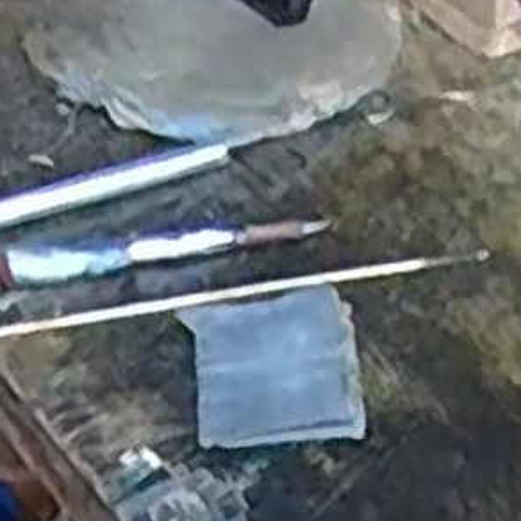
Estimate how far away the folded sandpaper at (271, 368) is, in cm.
53.1
